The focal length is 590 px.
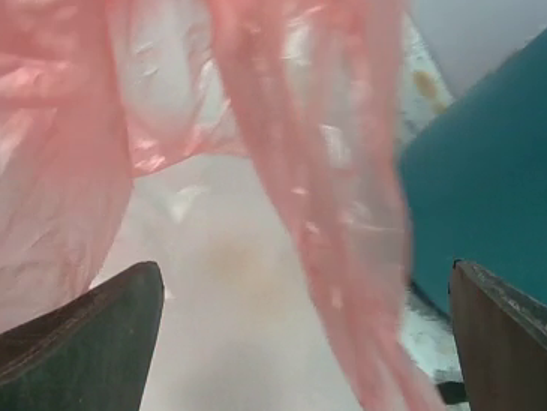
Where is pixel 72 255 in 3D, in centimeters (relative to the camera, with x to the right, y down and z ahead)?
(-12.4, 3.1, 37.4)

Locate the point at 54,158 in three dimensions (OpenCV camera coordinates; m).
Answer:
(-0.141, -0.031, 0.388)

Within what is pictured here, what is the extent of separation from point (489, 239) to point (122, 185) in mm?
263

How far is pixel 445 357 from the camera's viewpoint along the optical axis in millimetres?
499

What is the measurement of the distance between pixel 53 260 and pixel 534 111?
0.317 m

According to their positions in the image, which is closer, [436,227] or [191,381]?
[191,381]

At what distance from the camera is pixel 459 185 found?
1.408ft

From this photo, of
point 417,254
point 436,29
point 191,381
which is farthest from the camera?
point 436,29

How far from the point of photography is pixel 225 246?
1.423ft

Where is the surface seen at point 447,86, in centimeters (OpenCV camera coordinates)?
(20.6, -14.1, 68.5)

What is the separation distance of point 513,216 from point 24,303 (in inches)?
12.43

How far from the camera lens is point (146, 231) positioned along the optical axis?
40.6 cm

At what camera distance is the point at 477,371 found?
0.406 ft

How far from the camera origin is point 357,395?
0.446m

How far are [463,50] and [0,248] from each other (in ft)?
1.753

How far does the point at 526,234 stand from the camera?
1.292ft

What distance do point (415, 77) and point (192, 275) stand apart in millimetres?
382

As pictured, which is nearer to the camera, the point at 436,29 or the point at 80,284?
the point at 80,284

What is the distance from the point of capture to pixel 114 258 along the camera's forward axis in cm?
38.7

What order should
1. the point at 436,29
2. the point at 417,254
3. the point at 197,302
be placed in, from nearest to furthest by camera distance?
the point at 197,302 < the point at 417,254 < the point at 436,29

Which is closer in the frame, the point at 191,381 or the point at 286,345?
the point at 191,381

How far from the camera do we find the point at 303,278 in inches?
18.12

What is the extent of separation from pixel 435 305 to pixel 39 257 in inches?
12.92
